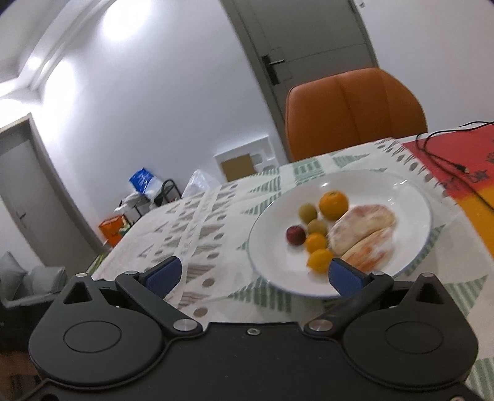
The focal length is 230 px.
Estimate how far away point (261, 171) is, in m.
1.752
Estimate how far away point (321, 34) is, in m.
1.210
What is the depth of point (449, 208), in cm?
18.9
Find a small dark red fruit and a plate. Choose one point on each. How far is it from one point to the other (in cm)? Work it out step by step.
Small dark red fruit: pixel (295, 234), depth ≈ 26.4 cm
Plate: pixel (280, 262), depth ≈ 24.9 cm
Difference across the image ≈ 3.5 cm
Depth difference = 26.4 − 24.9 = 1.5 cm
Straight-line distance = √(difference across the image² + depth difference²) = √(3.5² + 1.5²) = 3.8 cm
